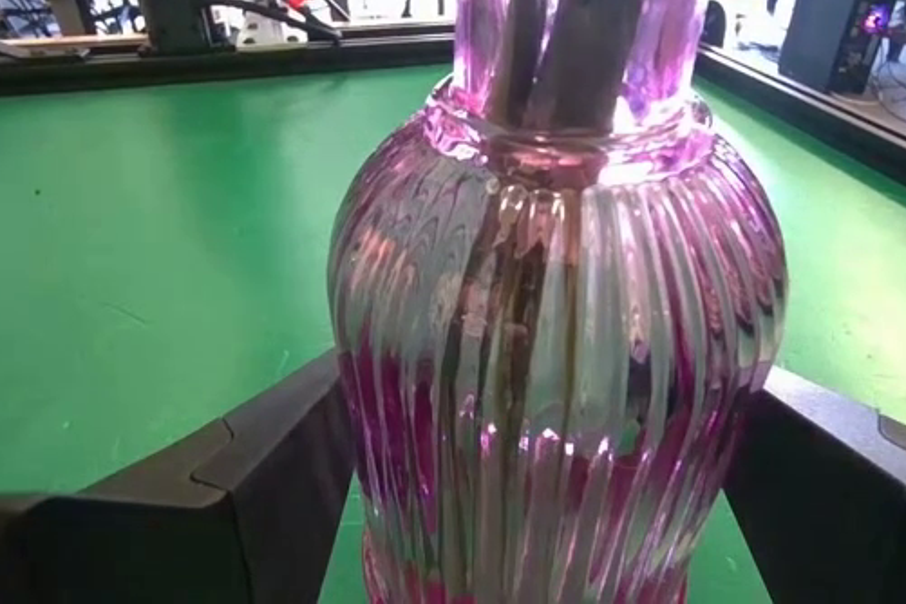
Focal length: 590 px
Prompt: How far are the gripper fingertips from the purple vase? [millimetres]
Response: The gap is 47 millimeters.

